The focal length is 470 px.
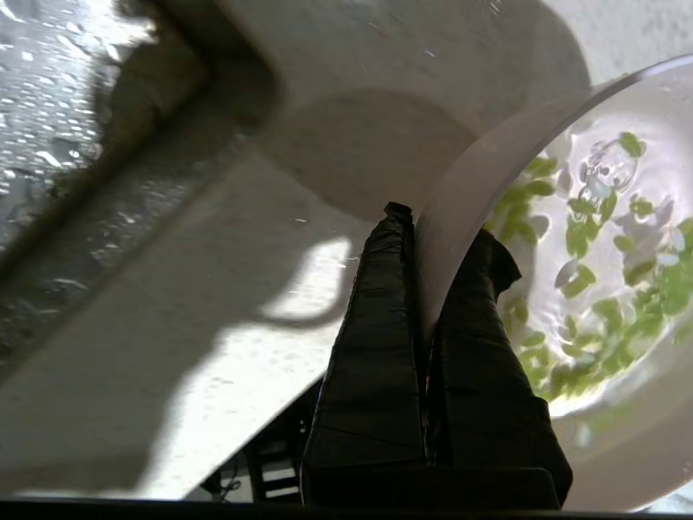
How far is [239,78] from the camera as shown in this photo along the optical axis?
172mm

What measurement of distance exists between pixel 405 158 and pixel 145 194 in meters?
0.107

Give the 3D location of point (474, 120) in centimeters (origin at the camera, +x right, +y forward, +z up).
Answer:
(5.8, 21.3, 6.3)

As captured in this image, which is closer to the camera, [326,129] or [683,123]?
[683,123]

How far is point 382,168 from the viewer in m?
0.206

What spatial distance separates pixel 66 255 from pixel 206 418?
9.8 centimetres

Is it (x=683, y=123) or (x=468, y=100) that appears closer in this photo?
(x=683, y=123)

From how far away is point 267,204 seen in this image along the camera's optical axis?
0.194 m

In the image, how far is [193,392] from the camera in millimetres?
217

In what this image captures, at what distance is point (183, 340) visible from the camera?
0.204 meters

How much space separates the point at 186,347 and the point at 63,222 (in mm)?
68

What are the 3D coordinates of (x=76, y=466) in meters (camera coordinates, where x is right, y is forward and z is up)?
(-0.119, 0.210, -0.091)

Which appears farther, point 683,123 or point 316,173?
point 316,173

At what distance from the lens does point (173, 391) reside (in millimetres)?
212

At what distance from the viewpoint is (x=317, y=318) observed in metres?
0.225

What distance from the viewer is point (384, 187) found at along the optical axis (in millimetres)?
210

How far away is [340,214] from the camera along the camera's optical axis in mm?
207

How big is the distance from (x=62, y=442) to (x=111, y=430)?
19 mm

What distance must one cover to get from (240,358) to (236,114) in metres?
0.108

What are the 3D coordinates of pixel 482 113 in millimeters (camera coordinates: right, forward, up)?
(62, 213, 67)

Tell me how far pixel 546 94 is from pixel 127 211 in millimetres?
192
